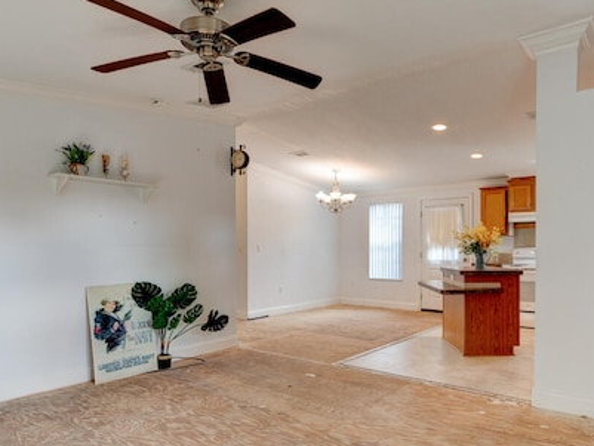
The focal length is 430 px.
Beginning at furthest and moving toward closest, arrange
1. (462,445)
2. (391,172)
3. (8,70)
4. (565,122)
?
1. (391,172)
2. (8,70)
3. (565,122)
4. (462,445)

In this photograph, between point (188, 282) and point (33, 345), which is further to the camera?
point (188, 282)

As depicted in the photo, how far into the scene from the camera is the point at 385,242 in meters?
8.60

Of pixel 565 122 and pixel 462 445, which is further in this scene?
pixel 565 122

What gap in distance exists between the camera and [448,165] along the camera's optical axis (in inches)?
262

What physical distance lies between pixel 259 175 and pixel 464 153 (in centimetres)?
356

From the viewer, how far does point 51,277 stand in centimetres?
407

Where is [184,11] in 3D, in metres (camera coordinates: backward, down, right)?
(-2.88, -1.34, -0.69)

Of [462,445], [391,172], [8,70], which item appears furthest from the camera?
[391,172]

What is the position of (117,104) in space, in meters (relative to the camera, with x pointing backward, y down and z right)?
(-4.49, -1.15, -1.72)

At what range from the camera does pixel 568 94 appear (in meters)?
2.88

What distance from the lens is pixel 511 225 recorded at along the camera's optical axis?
22.7ft

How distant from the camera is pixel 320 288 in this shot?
886 cm

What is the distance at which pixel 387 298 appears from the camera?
844cm

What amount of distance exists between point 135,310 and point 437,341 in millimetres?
3535

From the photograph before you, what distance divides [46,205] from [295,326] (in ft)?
12.3

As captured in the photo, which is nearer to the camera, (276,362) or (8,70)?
(8,70)

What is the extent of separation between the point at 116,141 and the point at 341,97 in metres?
2.30

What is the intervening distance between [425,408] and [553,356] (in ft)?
3.33

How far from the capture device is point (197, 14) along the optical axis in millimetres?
2928

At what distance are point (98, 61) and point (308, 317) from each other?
16.7 ft

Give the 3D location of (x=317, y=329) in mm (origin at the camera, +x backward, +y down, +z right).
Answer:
(-6280, 1594, 339)

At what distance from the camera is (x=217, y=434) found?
282 centimetres
